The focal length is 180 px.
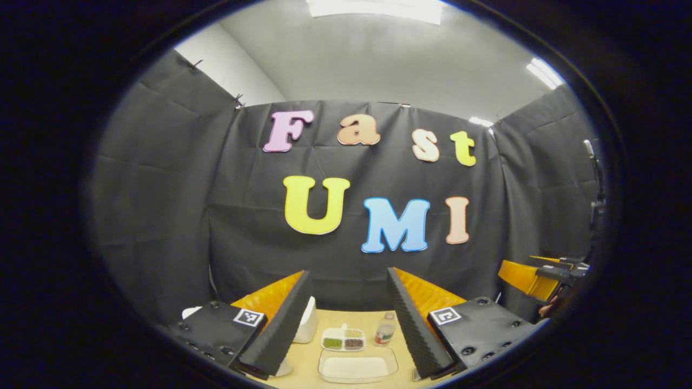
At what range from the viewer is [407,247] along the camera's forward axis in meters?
0.624

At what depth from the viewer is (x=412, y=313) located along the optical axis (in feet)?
0.228

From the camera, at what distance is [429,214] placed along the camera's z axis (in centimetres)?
65.1

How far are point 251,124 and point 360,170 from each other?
0.580m

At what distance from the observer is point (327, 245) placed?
0.633 m

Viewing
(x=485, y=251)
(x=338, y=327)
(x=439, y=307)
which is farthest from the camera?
(x=485, y=251)

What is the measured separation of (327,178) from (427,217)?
44.3 centimetres

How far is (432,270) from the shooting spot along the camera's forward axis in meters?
0.624

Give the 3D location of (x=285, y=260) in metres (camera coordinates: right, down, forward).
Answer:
(-0.245, 0.289, 0.627)

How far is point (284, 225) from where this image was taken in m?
0.638

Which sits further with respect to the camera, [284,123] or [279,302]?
[284,123]

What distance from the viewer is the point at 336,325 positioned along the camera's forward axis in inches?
19.39

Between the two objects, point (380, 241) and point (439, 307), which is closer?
point (439, 307)

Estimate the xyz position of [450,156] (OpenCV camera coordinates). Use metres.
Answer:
(0.474, -0.210, 0.665)

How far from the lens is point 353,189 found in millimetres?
650

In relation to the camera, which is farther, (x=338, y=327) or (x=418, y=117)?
(x=418, y=117)

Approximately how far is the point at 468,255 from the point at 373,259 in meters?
0.455

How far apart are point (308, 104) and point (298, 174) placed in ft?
1.276

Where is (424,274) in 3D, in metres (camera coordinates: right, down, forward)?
(0.338, 0.378, 0.624)

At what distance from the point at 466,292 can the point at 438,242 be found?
36.5cm

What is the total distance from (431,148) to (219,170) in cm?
98.7

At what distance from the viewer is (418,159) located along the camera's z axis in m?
0.662

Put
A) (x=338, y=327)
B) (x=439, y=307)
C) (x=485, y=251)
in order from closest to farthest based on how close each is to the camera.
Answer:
(x=439, y=307) → (x=338, y=327) → (x=485, y=251)
